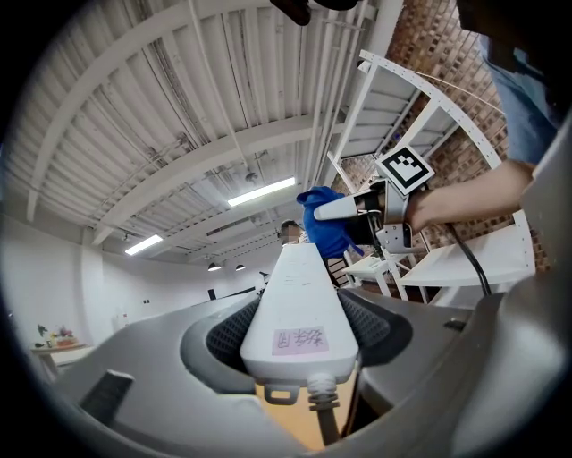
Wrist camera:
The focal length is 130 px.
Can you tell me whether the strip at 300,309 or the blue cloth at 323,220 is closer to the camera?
the strip
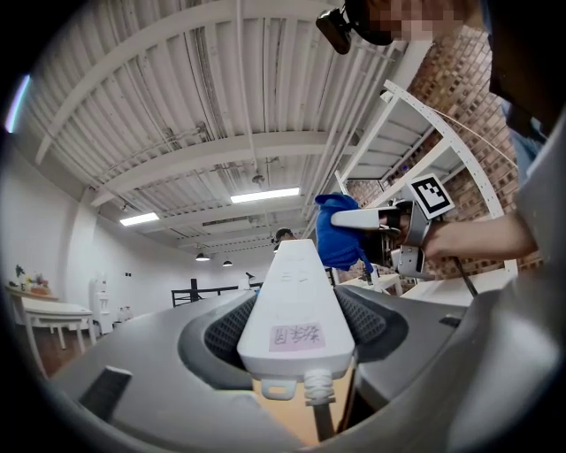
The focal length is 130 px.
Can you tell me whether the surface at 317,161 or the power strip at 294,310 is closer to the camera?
the power strip at 294,310
